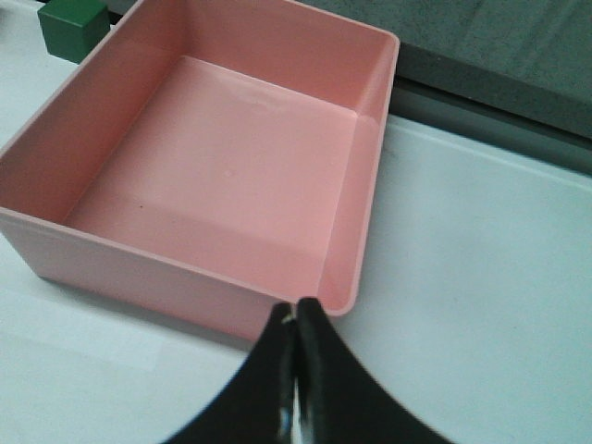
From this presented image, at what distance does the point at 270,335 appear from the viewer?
93 mm

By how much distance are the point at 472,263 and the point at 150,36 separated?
37.9 centimetres

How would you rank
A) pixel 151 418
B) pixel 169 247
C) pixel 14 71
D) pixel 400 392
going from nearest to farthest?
1. pixel 151 418
2. pixel 400 392
3. pixel 169 247
4. pixel 14 71

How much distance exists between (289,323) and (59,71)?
47.5 centimetres

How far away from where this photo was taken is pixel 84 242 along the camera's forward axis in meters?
0.268

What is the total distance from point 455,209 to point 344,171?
125 millimetres

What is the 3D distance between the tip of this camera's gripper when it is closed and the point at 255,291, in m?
0.154

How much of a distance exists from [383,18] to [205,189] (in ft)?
0.878

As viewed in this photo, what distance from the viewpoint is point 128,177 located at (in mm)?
411

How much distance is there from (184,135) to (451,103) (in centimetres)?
30.4

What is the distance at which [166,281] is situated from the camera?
0.289 meters

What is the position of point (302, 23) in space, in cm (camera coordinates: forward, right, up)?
(46.8, 1.0, 19.2)

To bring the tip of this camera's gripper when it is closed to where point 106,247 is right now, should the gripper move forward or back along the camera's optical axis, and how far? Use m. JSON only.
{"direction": "forward", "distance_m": 0.149}

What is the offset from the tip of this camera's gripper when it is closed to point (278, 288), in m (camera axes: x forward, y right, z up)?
(0.264, -0.015, -0.032)

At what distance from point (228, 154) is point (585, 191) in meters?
0.425

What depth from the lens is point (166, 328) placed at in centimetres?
34.3

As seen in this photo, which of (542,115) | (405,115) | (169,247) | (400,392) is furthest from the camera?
(405,115)

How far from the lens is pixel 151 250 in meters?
0.375

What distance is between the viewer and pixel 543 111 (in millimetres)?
499

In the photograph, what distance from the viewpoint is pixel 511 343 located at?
1.316 ft

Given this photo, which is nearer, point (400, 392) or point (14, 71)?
point (400, 392)

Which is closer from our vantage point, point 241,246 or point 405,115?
point 241,246

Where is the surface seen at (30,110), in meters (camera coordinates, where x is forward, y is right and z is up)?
(0.436, -0.249, 0.096)

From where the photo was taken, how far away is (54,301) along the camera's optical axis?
1.105ft

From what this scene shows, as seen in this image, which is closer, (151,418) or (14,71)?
(151,418)

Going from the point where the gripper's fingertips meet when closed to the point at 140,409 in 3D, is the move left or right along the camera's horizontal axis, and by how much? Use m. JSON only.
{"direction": "left", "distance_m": 0.105}

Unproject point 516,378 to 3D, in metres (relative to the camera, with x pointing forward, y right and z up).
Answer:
(0.383, 0.186, -0.139)
